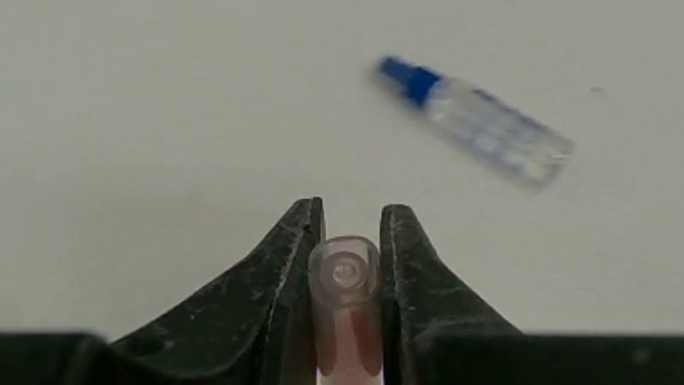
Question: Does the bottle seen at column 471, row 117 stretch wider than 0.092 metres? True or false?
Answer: False.

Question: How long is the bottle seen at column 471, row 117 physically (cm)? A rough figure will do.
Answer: Around 13 centimetres.

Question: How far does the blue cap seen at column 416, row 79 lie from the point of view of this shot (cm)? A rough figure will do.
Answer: Around 44 centimetres.

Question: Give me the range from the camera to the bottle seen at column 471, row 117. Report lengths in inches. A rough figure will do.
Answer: Around 18 inches.

